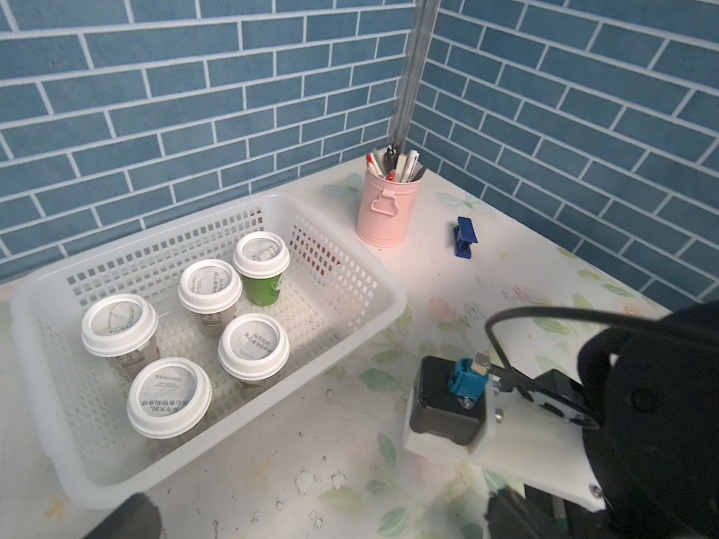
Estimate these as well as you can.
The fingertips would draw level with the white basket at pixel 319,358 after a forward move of 8.2in.
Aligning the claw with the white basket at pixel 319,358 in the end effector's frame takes 0.1in to the left and 4.3in down.
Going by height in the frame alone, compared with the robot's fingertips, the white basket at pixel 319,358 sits higher.
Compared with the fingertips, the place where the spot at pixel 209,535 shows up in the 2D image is lower.
